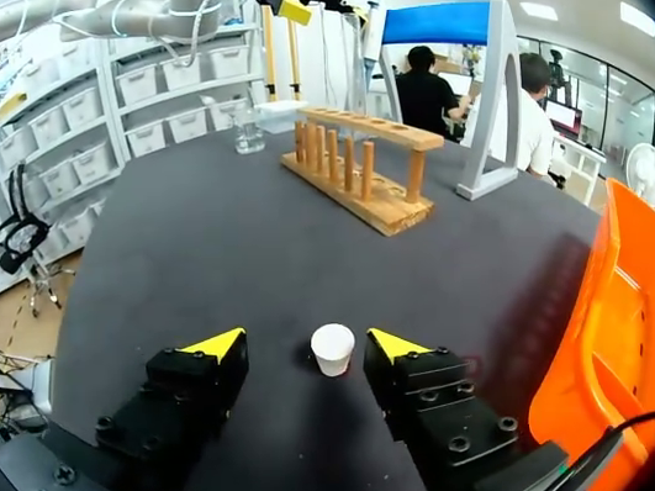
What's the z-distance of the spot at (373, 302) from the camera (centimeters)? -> It's 17.2 centimeters away.
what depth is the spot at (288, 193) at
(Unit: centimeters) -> Somewhere near 31.0 centimeters.
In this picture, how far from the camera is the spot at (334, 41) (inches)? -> Estimated at 84.3 inches.
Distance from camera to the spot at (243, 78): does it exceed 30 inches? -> yes
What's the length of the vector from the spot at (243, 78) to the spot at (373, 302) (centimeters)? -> About 195.8 centimeters, straight-line.
